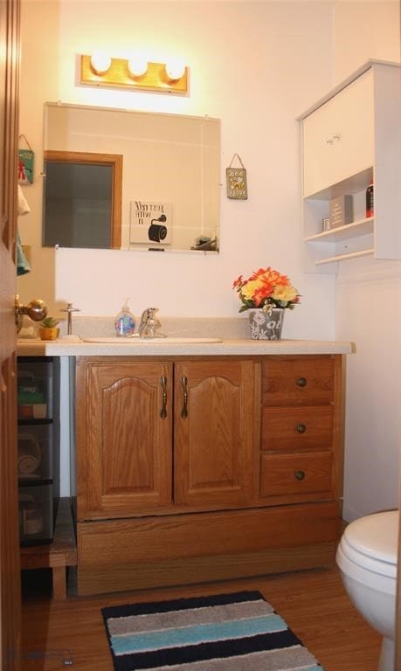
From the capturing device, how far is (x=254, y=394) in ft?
5.99

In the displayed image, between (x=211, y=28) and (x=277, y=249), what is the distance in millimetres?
1038

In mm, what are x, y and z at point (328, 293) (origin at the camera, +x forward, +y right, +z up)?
(2512, 620, 205)

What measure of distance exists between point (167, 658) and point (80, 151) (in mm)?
1895

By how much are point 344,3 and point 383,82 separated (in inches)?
31.3

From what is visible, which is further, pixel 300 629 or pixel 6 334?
pixel 300 629

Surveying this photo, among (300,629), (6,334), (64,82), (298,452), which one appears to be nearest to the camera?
(6,334)

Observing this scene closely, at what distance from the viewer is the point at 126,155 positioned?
227 centimetres

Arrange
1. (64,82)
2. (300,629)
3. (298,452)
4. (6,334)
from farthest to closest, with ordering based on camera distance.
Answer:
(64,82) → (298,452) → (300,629) → (6,334)

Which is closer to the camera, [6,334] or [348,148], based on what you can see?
[6,334]

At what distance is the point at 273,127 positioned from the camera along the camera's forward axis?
2445 mm

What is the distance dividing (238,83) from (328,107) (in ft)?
1.53

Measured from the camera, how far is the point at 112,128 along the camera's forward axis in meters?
2.26

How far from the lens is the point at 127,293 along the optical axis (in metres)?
2.29

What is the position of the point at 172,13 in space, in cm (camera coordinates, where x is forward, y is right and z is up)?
(231, -12, 143)

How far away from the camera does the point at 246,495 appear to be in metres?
1.82

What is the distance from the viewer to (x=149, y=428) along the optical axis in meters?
1.73

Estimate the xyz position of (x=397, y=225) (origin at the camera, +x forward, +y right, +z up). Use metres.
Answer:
(1.90, 0.72, 0.40)

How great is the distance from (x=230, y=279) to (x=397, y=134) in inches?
35.4

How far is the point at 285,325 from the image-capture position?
8.11 ft

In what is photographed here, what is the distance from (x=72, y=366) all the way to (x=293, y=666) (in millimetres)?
1205

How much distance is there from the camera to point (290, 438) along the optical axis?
73.4 inches
